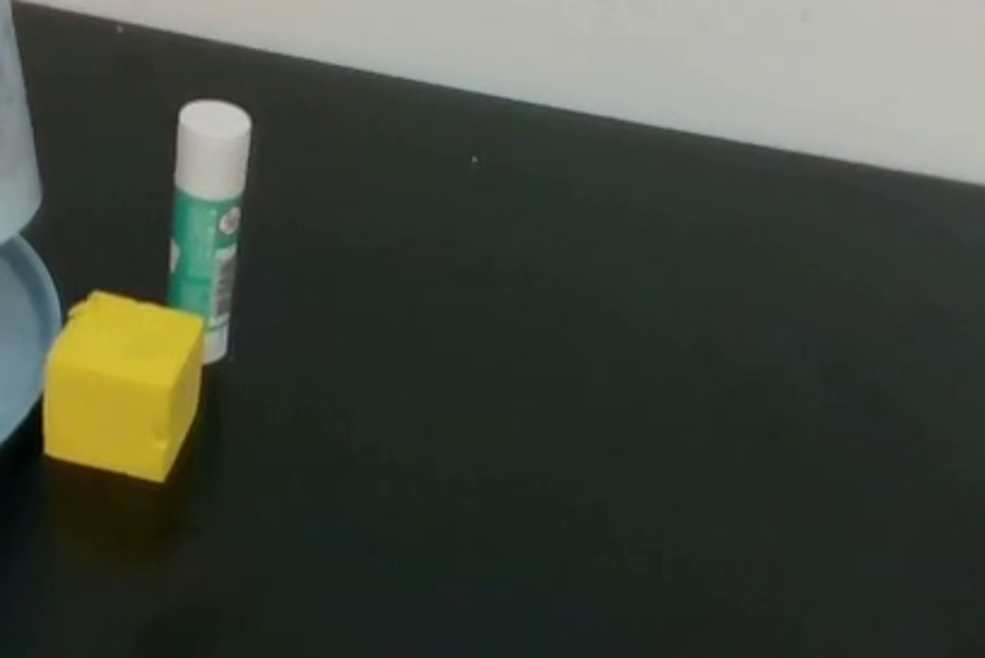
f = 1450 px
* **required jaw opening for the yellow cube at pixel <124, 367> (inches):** 1.5
